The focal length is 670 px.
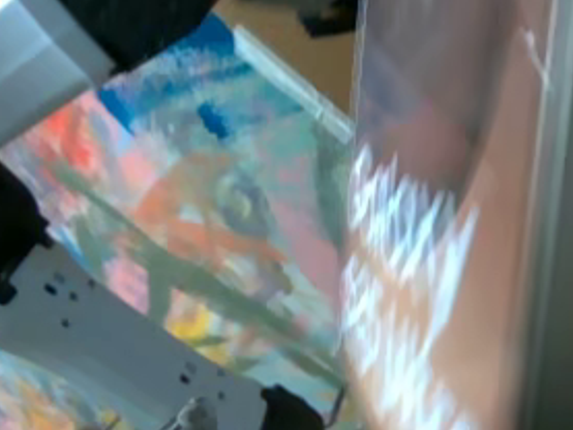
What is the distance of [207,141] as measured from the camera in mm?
1063

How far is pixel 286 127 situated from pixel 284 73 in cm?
9.5

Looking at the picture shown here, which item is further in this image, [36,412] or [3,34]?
[36,412]

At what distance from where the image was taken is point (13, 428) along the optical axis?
1771mm

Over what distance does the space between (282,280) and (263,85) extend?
389 mm

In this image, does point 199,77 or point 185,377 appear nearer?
point 185,377

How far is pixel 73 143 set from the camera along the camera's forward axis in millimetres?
1134

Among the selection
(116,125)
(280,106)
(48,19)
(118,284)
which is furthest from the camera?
(118,284)

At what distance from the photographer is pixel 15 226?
433 mm

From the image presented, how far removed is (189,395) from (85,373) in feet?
0.224

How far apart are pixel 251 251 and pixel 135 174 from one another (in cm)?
23.4

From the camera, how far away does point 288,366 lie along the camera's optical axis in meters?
1.359

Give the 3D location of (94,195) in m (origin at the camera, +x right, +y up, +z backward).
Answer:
(-0.327, 0.035, -1.198)

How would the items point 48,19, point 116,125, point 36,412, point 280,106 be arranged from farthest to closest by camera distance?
point 36,412 > point 116,125 > point 280,106 > point 48,19

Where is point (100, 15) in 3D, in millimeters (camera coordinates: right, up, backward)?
(-72, 79, -271)

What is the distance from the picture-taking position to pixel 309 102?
38.02 inches

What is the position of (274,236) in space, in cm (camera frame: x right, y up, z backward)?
(-1.8, -3.7, -115.7)

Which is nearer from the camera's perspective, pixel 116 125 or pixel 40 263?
pixel 40 263

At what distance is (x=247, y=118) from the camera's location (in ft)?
3.343

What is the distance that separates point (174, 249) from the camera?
1.233 metres

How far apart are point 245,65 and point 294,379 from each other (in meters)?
0.691

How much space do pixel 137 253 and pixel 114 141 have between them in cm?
24.3

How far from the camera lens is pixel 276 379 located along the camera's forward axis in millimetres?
1391
